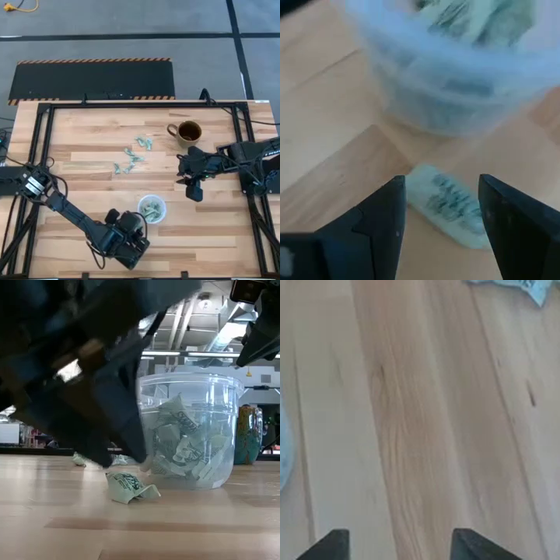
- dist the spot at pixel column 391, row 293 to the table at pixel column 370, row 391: 3 in
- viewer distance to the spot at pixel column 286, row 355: 12 in
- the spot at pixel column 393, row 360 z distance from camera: 12 in
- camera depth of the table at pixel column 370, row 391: 12 in
